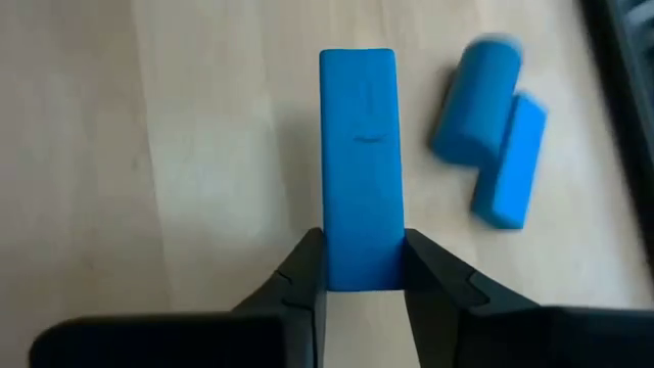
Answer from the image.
Depth to the surface at x=483, y=45, please.
Options: 9 cm | 5 cm | 17 cm
17 cm
Distance, the surface at x=208, y=301 to the surface at x=275, y=116?
Options: 11 cm | 7 cm
7 cm
Which one is deeper in the image, the surface at x=209, y=41 or the surface at x=348, y=228?
Options: the surface at x=348, y=228 | the surface at x=209, y=41
the surface at x=209, y=41
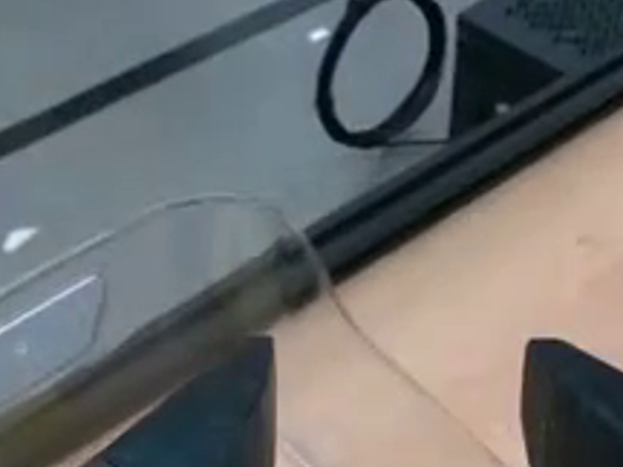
Depth to the surface at x=50, y=243, please.
Options: 153 cm | 654 cm | 248 cm | 403 cm
153 cm
Distance, the surface at x=116, y=53 to the surface at x=601, y=142?
Options: 155 cm | 307 cm
155 cm
Which one is deeper in the image, the surface at x=70, y=454 or the surface at x=601, y=142?
Options: the surface at x=70, y=454 | the surface at x=601, y=142
the surface at x=601, y=142
